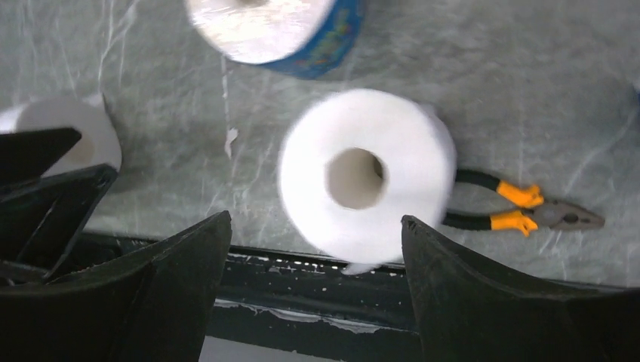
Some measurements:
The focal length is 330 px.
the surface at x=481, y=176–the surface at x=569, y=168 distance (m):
0.072
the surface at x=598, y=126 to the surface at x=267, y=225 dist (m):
0.320
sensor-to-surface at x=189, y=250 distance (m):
0.108
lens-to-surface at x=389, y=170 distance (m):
0.195
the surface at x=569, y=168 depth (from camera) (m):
0.275
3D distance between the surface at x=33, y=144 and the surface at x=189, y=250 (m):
0.269
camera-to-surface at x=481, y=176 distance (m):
0.287
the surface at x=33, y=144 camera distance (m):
0.275
